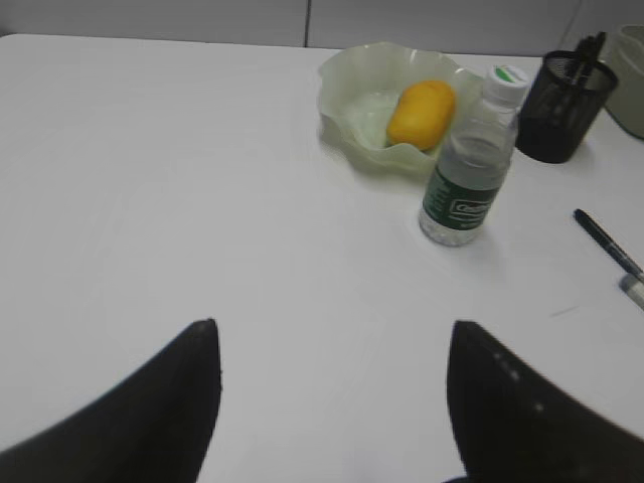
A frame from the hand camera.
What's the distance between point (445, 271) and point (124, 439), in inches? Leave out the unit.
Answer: 16.2
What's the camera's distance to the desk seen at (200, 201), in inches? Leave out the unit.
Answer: 18.8
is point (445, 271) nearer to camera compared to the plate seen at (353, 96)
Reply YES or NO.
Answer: YES.
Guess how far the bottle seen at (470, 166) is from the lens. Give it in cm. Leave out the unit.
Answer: 41.1
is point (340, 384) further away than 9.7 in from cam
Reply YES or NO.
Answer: YES.
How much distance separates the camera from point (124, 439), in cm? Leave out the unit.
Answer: 7.1
